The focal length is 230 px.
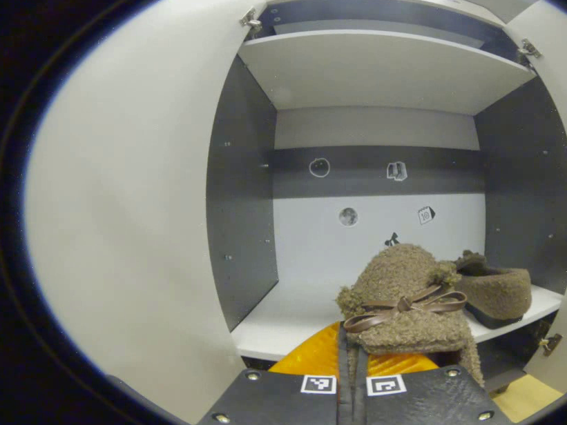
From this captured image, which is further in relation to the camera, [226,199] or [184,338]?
[226,199]

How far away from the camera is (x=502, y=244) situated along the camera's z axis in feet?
0.89

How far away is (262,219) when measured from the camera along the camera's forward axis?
445 mm

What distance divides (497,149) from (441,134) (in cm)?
16.1

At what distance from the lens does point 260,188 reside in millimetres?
430

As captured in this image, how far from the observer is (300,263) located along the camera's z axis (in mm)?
503

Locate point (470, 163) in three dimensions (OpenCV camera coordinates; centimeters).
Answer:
(45.6, -14.5, 39.0)

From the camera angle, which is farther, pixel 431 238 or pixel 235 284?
pixel 431 238

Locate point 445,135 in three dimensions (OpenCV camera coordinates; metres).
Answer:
(0.394, -0.229, 0.415)

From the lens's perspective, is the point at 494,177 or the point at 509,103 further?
the point at 494,177

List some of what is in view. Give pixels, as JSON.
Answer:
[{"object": "brown fuzzy shoe", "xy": [405, 301]}]

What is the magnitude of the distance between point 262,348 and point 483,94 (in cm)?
65.9

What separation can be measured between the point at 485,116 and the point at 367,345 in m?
0.60

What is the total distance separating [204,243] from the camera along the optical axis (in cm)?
22.7

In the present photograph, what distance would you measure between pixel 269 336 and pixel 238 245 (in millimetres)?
157

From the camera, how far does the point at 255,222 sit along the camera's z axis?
1.324 feet

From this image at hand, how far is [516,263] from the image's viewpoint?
0.711 ft

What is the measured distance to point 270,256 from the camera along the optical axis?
1.533 feet
